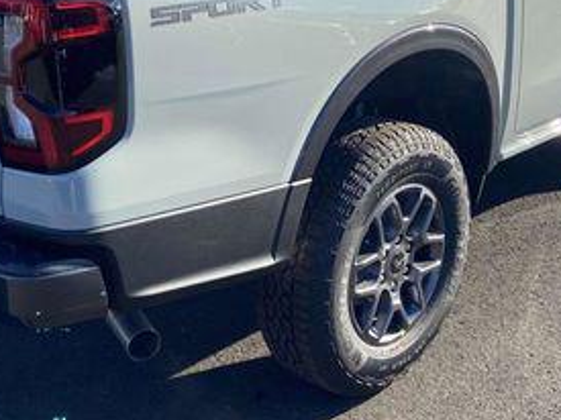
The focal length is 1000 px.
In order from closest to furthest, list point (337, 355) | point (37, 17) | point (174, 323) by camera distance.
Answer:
point (37, 17) → point (337, 355) → point (174, 323)

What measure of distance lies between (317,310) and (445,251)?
26.6 inches

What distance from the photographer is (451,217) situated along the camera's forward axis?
3.40 metres

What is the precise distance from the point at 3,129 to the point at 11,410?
4.15ft

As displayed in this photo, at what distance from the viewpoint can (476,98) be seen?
3494 millimetres

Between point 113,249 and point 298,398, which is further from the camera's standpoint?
point 298,398

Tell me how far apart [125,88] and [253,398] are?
138 centimetres

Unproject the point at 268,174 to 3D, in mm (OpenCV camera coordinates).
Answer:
(-33, -97, 2700)

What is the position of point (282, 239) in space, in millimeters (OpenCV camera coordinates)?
(5, 81, 2811)

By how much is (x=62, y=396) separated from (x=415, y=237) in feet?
4.16

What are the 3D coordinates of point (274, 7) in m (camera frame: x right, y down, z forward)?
(-0.02, -0.53, 2.57)

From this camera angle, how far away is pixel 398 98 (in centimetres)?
339

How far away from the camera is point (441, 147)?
322 cm

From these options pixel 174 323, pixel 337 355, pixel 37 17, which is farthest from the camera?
pixel 174 323

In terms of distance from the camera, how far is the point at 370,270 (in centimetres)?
321

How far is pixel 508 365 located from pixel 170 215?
1.56 meters

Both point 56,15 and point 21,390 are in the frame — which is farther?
point 21,390

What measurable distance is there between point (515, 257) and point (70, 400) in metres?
2.00

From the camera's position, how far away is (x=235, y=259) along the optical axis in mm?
2715

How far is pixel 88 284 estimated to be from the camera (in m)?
2.40

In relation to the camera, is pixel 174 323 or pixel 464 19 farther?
pixel 174 323

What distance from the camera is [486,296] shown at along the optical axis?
3.99 m

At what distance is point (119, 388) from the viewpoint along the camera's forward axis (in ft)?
11.1
